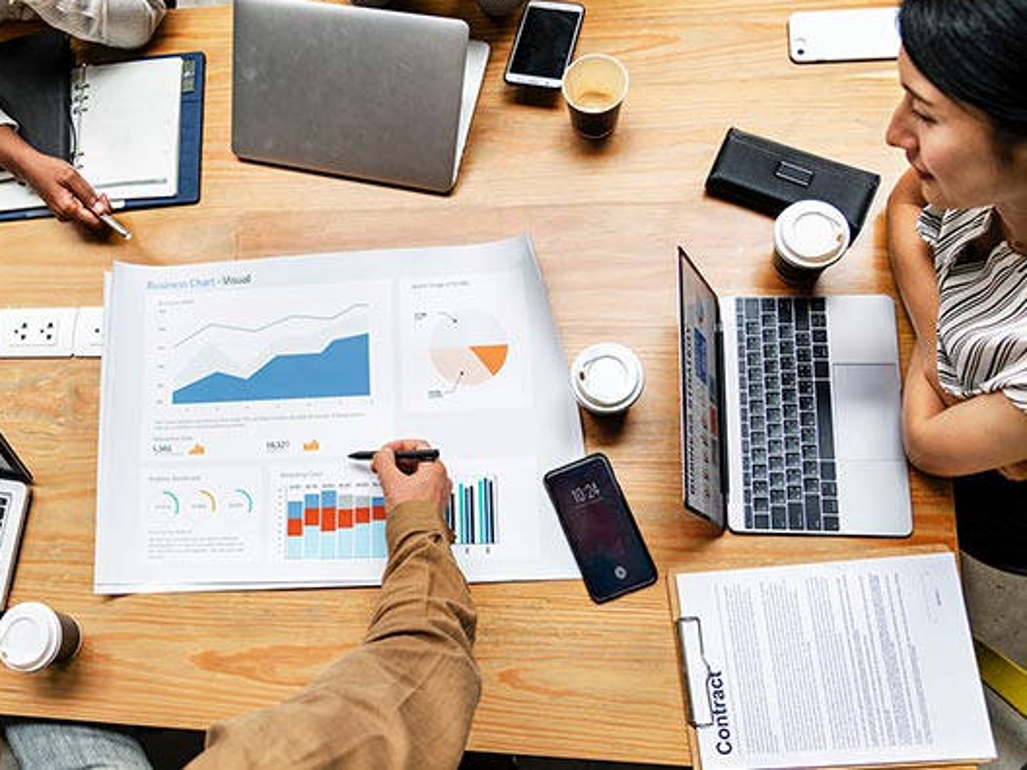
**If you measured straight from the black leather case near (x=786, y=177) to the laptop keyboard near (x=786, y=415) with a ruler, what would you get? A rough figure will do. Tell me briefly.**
Roughly 0.3 meters in a straight line.

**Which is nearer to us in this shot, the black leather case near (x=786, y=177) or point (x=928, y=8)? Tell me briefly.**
Looks like point (x=928, y=8).

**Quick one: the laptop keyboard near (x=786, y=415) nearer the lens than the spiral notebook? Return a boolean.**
True

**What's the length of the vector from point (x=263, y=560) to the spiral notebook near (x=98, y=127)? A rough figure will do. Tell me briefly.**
approx 0.6 meters

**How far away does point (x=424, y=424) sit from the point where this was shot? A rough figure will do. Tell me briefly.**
About 1.9 meters.

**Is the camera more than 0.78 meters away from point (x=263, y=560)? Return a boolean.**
True

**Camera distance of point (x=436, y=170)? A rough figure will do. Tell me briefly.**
About 2.0 meters.

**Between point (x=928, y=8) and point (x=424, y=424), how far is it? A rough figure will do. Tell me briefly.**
Just about 0.7 meters.

